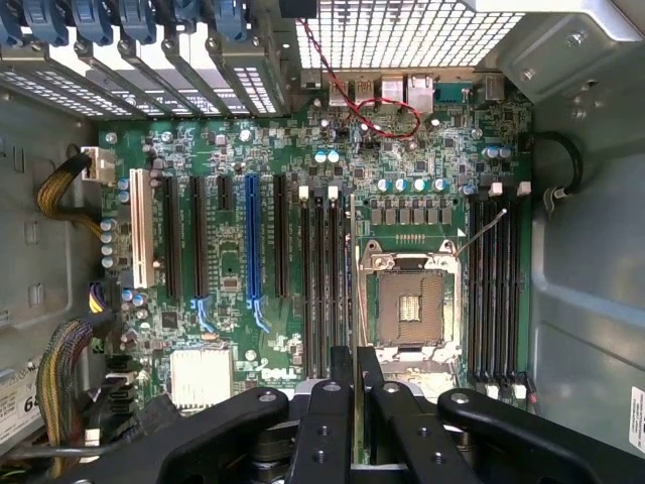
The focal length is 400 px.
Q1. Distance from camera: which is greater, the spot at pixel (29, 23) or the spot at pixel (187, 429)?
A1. spot at pixel (29, 23)

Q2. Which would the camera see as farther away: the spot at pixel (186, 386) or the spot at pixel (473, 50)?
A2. spot at pixel (186, 386)

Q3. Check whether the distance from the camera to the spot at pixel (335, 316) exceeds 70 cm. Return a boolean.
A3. False

